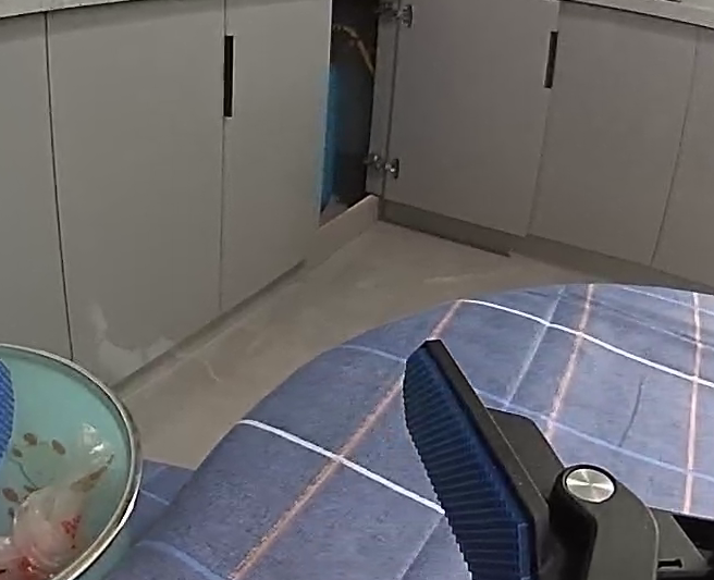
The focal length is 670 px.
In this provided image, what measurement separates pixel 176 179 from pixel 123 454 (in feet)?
2.769

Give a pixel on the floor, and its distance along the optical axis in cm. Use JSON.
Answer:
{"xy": [429, 278], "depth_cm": 181.0}

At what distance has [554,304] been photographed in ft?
1.567

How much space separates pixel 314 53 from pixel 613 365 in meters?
1.149

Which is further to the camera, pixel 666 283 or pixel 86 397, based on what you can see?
pixel 666 283

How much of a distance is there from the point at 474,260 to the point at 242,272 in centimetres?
77.0

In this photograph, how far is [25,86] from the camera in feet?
2.478

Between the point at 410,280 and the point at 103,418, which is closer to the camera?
the point at 103,418

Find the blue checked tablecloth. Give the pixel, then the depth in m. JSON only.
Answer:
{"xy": [669, 433], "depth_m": 0.371}

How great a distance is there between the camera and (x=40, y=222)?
33.98 inches

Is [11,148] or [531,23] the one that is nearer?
[11,148]

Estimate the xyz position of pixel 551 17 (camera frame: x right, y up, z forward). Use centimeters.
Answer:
(53.6, 67.5, 160.6)

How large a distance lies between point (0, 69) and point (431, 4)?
4.304 ft

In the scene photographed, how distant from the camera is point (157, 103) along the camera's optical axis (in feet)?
3.270

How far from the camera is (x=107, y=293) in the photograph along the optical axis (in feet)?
3.444

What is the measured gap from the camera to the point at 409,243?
1.981 metres

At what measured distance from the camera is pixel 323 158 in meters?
1.584

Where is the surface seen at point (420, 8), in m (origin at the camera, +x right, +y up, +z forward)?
(0.201, 0.763, 1.745)

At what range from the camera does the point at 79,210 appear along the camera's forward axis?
0.924 metres
